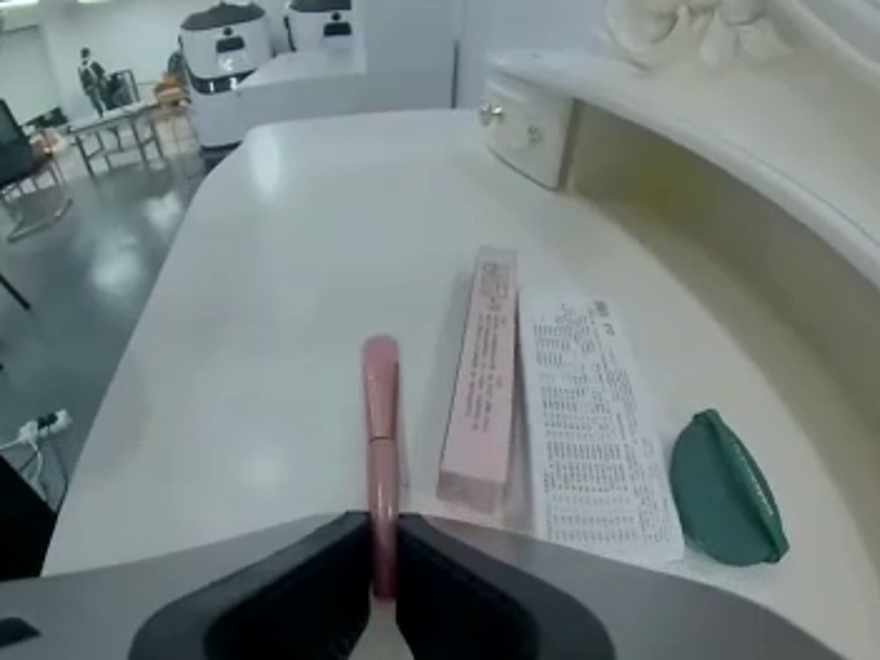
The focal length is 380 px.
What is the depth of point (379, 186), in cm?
30.5
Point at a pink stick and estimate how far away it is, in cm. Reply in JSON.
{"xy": [379, 422], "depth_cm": 13.2}
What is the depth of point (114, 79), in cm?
317.8
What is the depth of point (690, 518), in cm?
10.2
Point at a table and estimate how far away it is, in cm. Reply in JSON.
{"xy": [224, 337], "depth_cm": 18.1}
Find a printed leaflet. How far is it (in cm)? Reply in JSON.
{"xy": [600, 422], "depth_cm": 12.5}
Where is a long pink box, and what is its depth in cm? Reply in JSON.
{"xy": [482, 385], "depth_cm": 13.2}
